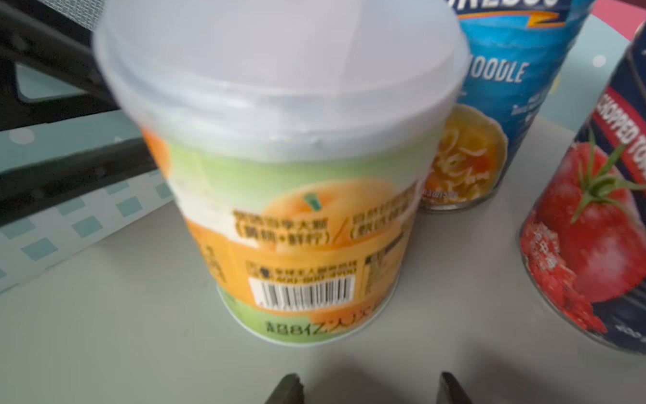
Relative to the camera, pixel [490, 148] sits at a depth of 0.120 m.
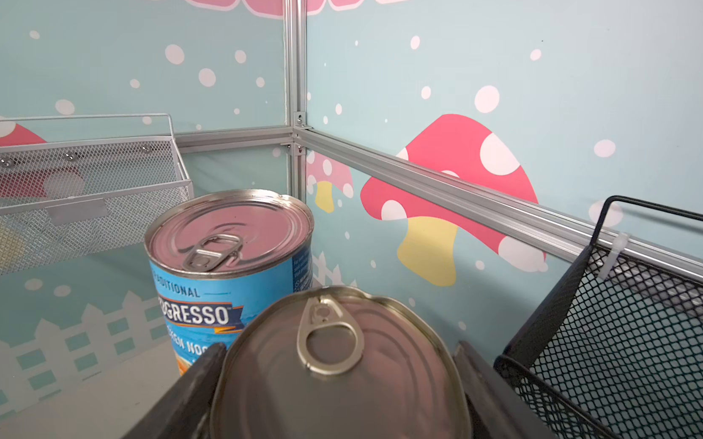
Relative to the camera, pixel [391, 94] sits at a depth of 0.423 m.
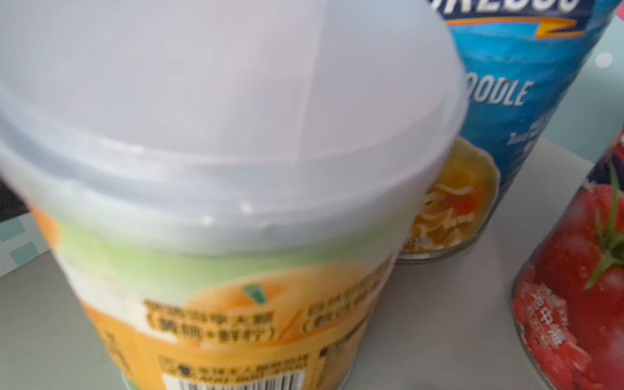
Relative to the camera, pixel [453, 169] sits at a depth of 0.115 m.
